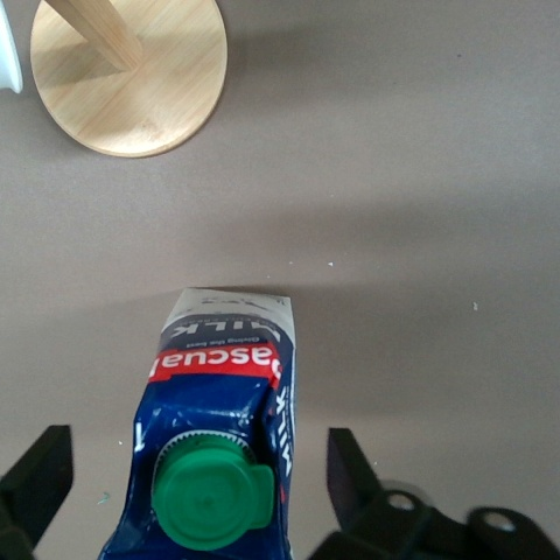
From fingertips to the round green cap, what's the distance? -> 3.9 cm.
